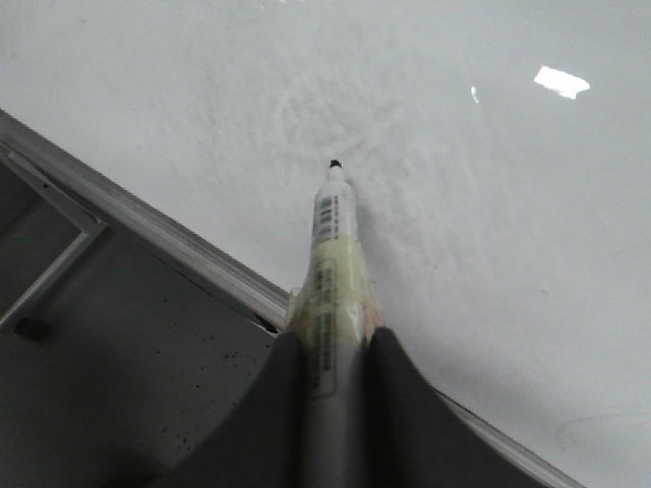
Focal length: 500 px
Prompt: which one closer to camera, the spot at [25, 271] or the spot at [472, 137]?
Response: the spot at [472, 137]

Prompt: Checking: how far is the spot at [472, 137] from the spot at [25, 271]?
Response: 1.28 m

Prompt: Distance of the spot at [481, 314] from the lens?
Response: 0.20 m

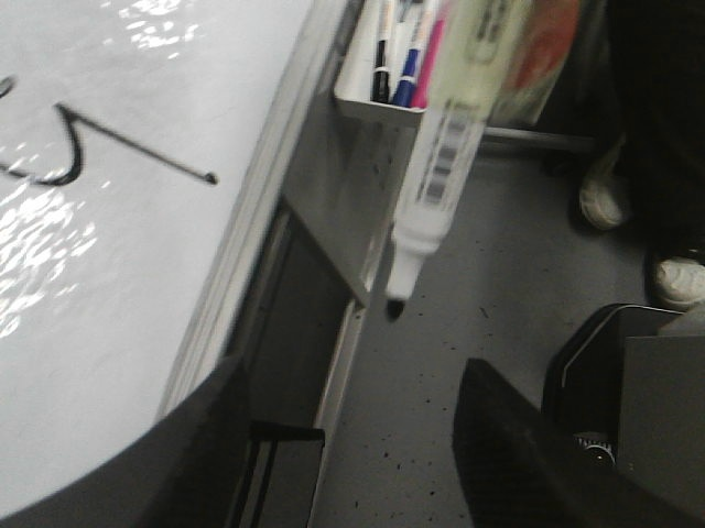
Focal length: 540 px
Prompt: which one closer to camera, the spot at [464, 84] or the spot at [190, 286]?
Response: the spot at [464, 84]

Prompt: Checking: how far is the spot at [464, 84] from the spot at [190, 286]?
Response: 0.18 m

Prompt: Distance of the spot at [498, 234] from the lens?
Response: 1.11 m

